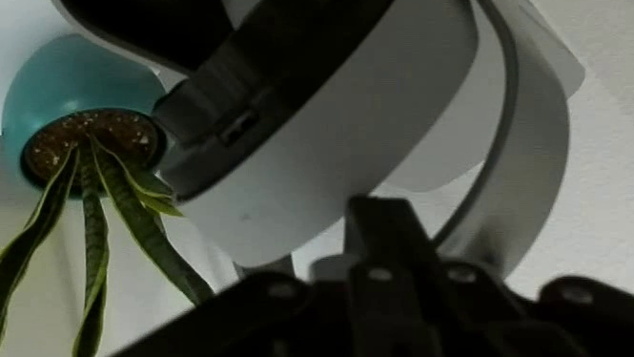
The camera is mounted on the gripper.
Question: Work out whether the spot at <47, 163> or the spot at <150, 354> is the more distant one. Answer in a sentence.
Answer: The spot at <47, 163> is further.

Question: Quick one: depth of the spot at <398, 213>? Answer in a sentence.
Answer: That's 0.159 m.

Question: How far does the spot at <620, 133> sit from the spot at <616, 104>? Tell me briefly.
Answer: About 0.025 m apart.

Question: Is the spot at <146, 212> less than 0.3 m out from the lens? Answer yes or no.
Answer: No

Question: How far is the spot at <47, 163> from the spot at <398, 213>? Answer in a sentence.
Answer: They're about 0.513 m apart.

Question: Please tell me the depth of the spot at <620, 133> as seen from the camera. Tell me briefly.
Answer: Roughly 0.602 m from the viewpoint.

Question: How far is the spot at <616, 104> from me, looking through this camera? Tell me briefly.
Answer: 0.607 m.

